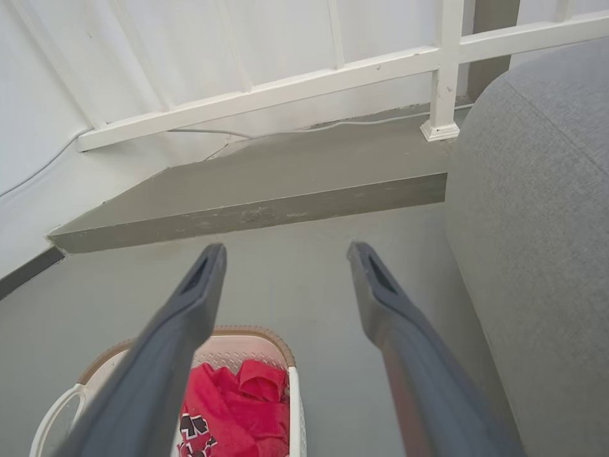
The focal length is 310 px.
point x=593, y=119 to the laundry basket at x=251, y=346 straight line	0.384 m.
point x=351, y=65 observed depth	0.614 m.
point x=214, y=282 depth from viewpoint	0.090 m.
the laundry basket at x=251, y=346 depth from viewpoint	0.387 m.
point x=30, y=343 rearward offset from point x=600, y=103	0.372 m.
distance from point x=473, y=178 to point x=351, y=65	0.394 m.
